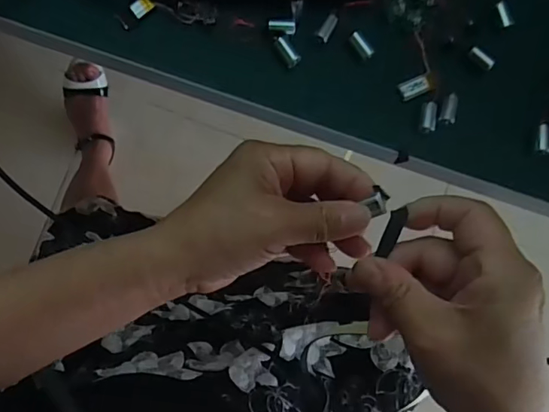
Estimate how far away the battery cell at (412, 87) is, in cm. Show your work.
Endpoints: (398, 92), (431, 78)
Physical size: about 2.5 cm
Apparent size = sqrt((431 - 398)^2 + (92 - 78)^2) = 36 px
Focal length: about 500 px
Depth = focal length * physical size / apparent size = 500 * 2.5 / 36 = 34.7 cm
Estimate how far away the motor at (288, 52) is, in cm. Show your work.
Endpoints: (276, 36), (296, 65)
Physical size: about 2.4 cm
Apparent size = sqrt((296 - 276)^2 + (65 - 36)^2) = 35 px
Depth = focal length * physical size / apparent size = 500 * 2.4 / 35 = 34.3 cm
